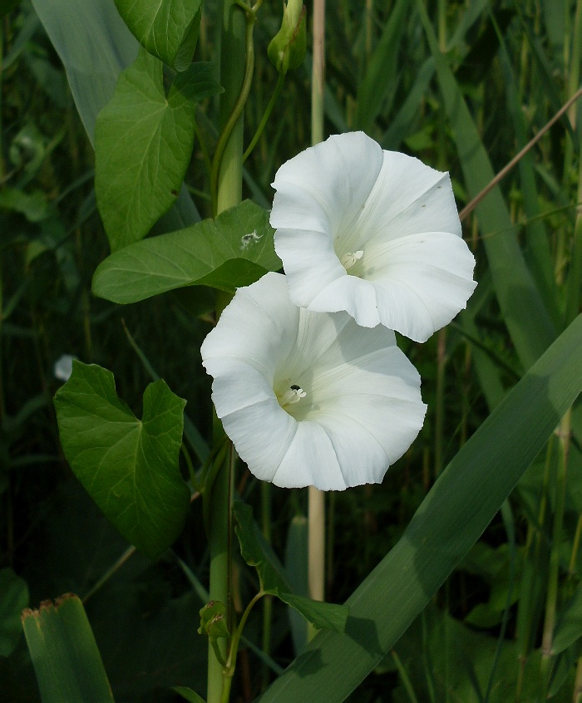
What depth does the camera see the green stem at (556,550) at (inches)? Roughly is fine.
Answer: Its depth is about 16 inches.
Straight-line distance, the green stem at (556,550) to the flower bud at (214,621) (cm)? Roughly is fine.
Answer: My estimate is 15 centimetres.
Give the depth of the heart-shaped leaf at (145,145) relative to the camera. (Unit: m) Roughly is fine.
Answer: Close to 0.31 metres.
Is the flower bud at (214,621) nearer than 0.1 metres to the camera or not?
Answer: nope
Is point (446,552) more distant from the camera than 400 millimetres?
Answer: nope
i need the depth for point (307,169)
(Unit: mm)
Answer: 281 millimetres from the camera.
